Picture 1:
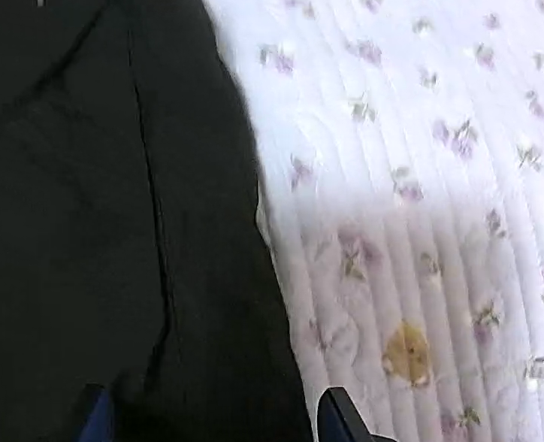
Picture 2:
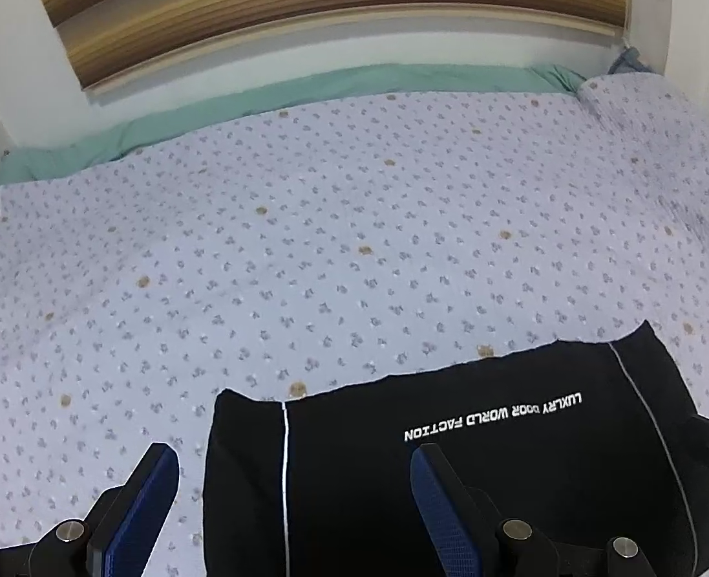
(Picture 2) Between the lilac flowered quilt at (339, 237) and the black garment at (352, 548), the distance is 40 cm.
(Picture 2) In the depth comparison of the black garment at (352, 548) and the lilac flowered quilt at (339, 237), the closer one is the black garment.
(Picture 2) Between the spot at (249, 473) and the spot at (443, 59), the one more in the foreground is the spot at (249, 473).
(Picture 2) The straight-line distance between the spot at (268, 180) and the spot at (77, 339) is 40 cm.
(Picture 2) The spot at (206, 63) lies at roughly 82 cm from the camera.
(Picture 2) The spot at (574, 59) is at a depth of 86 cm.
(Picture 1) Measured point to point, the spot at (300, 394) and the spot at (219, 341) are 3 cm apart.
